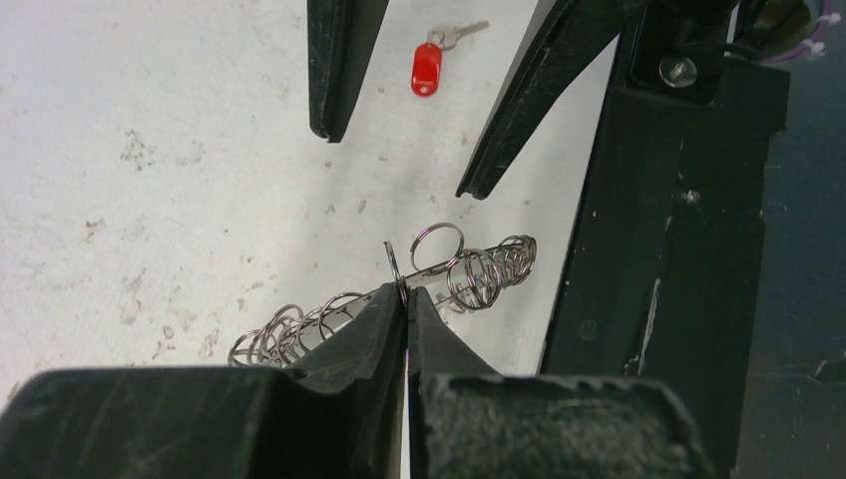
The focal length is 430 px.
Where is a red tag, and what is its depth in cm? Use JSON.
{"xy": [427, 54], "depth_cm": 35.4}
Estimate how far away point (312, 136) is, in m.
0.35
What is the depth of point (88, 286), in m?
0.32
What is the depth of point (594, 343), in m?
0.30
